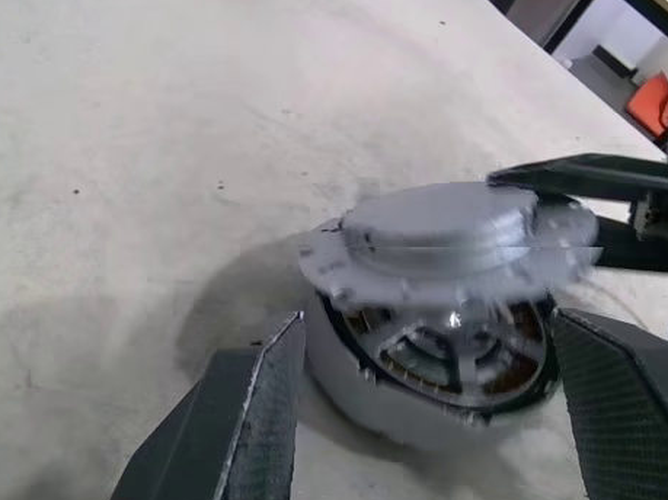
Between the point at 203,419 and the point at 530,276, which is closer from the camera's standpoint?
the point at 203,419

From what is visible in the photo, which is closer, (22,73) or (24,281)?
(24,281)

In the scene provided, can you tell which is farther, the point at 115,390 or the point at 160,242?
the point at 160,242

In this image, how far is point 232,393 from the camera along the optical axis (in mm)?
75

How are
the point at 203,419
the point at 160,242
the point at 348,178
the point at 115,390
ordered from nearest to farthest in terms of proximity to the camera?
the point at 203,419 → the point at 115,390 → the point at 160,242 → the point at 348,178

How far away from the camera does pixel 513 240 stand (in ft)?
0.473

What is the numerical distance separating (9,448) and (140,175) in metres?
0.089

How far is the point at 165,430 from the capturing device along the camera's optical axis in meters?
0.072

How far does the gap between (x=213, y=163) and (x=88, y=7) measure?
0.274 feet

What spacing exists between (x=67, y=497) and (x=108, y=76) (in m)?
0.142

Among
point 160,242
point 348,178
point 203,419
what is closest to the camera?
point 203,419

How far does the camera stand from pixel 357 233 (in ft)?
0.482

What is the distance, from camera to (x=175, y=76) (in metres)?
0.215

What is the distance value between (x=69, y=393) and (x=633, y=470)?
0.346 ft

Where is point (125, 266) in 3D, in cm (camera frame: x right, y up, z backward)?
(-5.3, -0.4, -14.9)

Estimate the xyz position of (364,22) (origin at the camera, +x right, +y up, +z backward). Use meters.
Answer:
(0.017, 0.129, -0.329)

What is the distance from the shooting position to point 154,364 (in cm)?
13.2

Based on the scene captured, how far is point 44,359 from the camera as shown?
12.3cm

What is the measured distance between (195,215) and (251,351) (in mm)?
90

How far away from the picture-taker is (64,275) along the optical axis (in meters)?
0.140

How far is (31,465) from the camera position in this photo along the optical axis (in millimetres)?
106

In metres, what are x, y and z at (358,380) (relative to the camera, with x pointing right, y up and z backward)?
(0.006, -0.031, -0.134)

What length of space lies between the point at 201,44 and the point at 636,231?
179 millimetres
